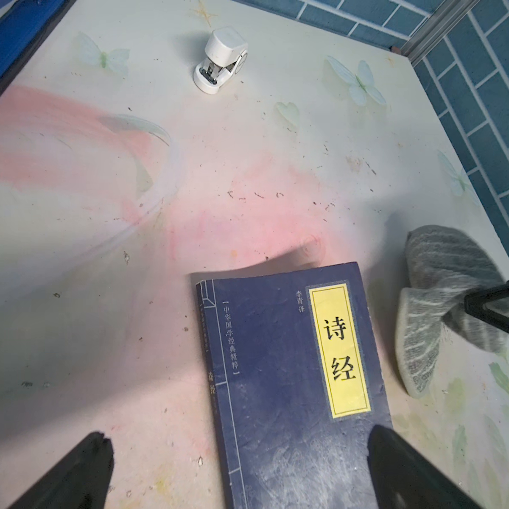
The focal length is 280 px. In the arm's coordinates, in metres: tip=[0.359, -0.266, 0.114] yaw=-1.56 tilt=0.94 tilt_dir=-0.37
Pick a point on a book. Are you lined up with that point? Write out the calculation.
Book: pixel (289, 343)
Going straight down, the gripper lands at: (166, 415)
Gap right in the image ≈ 0.079 m
Gap up in the image ≈ 0.043 m
Image right, in the arm's axes = (cos(yaw), sin(yaw)) = (cos(-1.56), sin(-1.56)) = (0.011, -1.000)
Image up, in the arm's axes = (-sin(yaw), cos(yaw)) = (1.000, 0.011)
Move = gap right × image right + gap up × image up = 0.079 × (0.011, -1.000) + 0.043 × (1.000, 0.011) = (0.044, -0.079) m
New position = tip + move = (0.359, -0.266) + (0.044, -0.079) = (0.403, -0.345) m
Length of the move = √(0.044² + (-0.079)²) = 0.090 m
Lined up (within 0.02 m)? 0.090 ≥ 0.02, so no
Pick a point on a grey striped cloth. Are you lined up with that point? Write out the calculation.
Grey striped cloth: pixel (450, 267)
Going straight down, the gripper lands at: (166, 415)
Gap right in the image ≈ 0.246 m
Gap up in the image ≈ 0.115 m
Image right, in the arm's axes = (cos(yaw), sin(yaw)) = (cos(-1.56), sin(-1.56)) = (0.011, -1.000)
Image up, in the arm's axes = (-sin(yaw), cos(yaw)) = (1.000, 0.011)
Move = gap right × image right + gap up × image up = 0.246 × (0.011, -1.000) + 0.115 × (1.000, 0.011) = (0.118, -0.245) m
New position = tip + move = (0.359, -0.266) + (0.118, -0.245) = (0.477, -0.511) m
Length of the move = √(0.118² + (-0.245)²) = 0.272 m
Lined up (within 0.02 m)? 0.272 ≥ 0.02, so no
